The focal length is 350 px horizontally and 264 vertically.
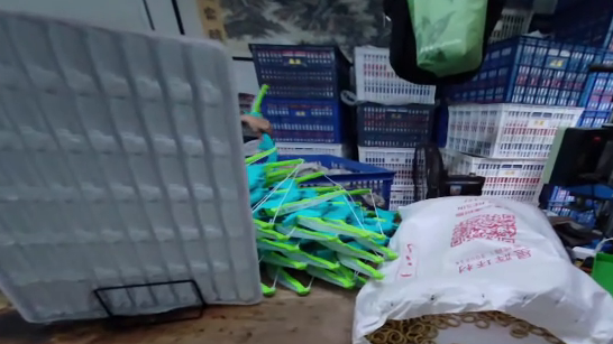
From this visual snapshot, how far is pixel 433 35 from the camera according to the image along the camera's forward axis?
0.852 metres

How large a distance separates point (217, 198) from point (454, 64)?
62.9cm

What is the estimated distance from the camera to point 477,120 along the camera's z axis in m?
2.433

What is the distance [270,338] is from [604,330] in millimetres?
537

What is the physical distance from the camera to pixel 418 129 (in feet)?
9.292

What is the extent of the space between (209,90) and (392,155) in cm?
253.9

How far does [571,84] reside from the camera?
83.52 inches

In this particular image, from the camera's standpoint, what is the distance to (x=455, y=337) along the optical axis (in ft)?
1.586

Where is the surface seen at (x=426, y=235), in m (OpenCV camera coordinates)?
(0.266, 0.178, 0.752)

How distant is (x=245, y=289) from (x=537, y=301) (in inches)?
21.29

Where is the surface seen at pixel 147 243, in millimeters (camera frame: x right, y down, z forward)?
(-254, 163, 647)

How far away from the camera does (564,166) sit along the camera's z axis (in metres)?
0.789

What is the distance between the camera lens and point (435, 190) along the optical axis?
1391 millimetres

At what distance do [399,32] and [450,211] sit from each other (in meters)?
0.566

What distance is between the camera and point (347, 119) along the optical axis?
3325 millimetres

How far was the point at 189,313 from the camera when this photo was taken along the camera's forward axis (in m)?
0.678

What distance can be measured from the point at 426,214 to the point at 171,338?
64.4 cm

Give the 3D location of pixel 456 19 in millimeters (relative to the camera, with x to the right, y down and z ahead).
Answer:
(316, -397, 824)
